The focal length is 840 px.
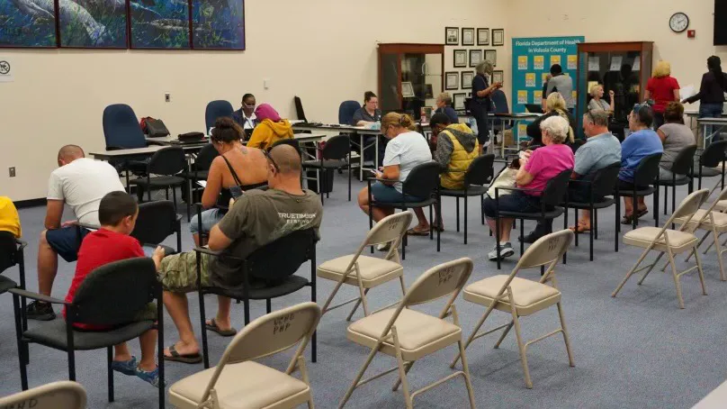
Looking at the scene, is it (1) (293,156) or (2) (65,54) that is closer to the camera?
(1) (293,156)

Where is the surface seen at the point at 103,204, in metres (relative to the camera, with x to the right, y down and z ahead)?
(-1.14, 0.00, 3.69)

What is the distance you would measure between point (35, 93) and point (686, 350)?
294 inches

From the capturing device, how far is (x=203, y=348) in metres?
4.27

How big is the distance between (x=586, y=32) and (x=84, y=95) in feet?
29.9

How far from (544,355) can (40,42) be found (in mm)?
7068

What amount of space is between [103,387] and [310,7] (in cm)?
894

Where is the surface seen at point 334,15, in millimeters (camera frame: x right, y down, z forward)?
(-436, -2809, 12547)

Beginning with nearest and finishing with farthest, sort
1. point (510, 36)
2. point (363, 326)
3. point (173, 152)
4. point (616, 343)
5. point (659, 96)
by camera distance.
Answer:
point (363, 326) → point (616, 343) → point (173, 152) → point (659, 96) → point (510, 36)

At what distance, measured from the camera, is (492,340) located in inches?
186

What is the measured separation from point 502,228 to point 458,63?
862 centimetres

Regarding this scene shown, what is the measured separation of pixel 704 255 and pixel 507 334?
2709 mm

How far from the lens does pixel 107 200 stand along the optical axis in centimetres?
370

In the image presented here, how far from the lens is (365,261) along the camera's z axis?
4809 mm

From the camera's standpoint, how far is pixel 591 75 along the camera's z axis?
14602 mm

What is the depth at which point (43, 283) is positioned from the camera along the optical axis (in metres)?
5.17

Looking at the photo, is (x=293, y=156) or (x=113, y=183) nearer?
(x=293, y=156)

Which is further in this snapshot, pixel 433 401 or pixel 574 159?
pixel 574 159

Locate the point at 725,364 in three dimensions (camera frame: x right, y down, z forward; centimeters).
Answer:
(187, 82, 434)

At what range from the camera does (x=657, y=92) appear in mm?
12281

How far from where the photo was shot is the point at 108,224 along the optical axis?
12.2ft

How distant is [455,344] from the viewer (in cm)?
464

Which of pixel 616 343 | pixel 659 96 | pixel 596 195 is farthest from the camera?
pixel 659 96
